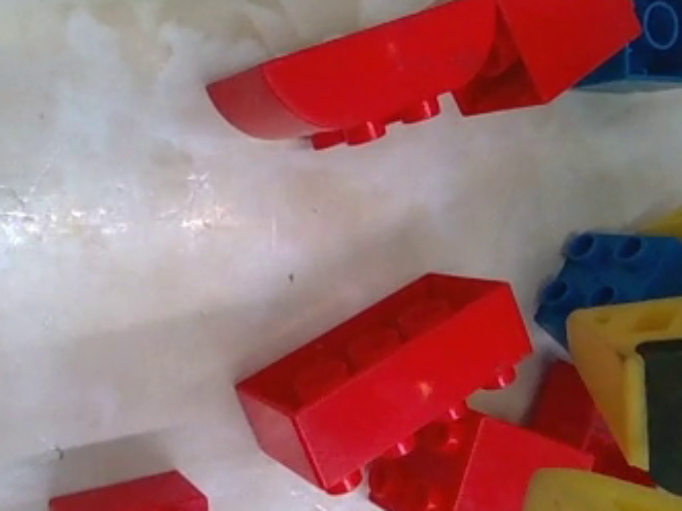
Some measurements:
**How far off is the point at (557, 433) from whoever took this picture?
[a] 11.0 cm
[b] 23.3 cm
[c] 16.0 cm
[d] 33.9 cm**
b

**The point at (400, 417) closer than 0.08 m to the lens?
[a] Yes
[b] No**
b

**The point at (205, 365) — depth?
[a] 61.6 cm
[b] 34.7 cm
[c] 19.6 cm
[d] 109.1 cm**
c

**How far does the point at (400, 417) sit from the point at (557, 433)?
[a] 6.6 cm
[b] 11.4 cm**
a

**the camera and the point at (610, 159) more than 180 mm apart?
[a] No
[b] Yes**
b

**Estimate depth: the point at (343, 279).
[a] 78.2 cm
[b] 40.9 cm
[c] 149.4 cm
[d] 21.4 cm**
d

